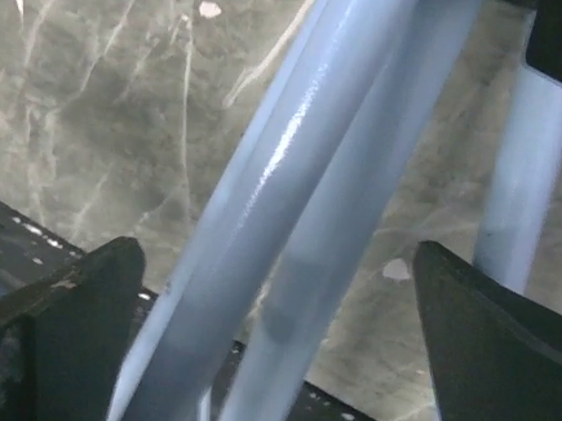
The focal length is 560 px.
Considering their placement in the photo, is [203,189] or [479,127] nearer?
[479,127]

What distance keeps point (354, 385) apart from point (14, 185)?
0.183m

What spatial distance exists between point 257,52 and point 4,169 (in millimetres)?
159

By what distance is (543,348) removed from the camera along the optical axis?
0.246 feet

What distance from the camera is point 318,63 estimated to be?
0.287 ft

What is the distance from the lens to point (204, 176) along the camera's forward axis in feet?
0.695

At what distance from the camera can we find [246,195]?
9.3 cm

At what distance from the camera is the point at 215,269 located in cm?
9.6

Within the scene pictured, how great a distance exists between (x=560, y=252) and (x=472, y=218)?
26 mm

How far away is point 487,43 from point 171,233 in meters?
0.145

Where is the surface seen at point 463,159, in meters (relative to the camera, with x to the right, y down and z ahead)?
(0.053, -0.015, 0.162)

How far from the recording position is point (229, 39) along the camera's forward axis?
18.0 centimetres

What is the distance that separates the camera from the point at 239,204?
0.308 ft

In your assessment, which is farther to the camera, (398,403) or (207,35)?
(398,403)

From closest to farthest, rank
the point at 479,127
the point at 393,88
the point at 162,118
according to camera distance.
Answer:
the point at 393,88 < the point at 479,127 < the point at 162,118

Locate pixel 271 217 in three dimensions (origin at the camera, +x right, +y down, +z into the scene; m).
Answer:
(-0.001, 0.001, 0.094)

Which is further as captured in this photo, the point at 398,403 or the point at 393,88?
the point at 398,403

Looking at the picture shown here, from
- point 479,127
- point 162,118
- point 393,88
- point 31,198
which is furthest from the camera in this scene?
point 31,198

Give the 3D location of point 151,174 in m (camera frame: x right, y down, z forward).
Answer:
(-0.052, -0.014, 0.226)

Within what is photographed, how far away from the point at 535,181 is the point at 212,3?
114mm

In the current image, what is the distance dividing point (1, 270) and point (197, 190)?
155 millimetres

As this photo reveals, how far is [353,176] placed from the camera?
120 mm

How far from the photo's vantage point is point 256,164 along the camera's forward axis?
93 millimetres
